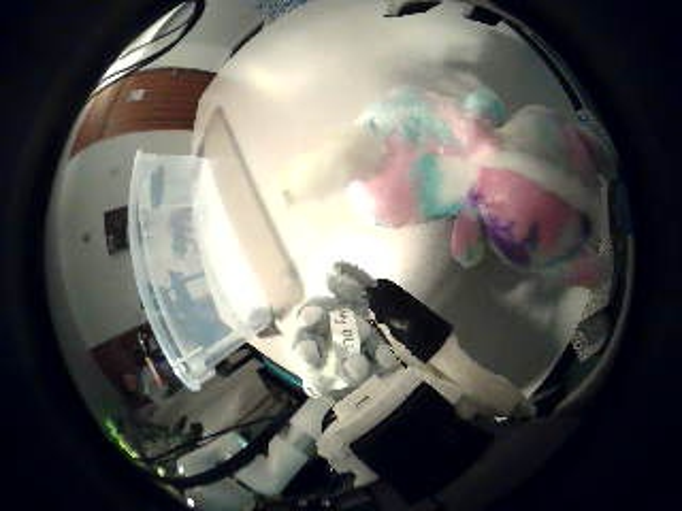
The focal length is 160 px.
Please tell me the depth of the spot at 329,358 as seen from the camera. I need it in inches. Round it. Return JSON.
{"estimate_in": 4}
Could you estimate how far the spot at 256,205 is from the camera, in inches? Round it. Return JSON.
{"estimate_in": 8}
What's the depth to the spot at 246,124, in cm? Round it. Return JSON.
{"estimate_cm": 19}
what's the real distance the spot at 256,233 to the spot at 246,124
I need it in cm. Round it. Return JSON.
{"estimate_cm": 19}
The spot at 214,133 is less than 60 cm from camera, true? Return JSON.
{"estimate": true}
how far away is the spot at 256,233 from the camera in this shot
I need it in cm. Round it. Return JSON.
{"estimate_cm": 23}
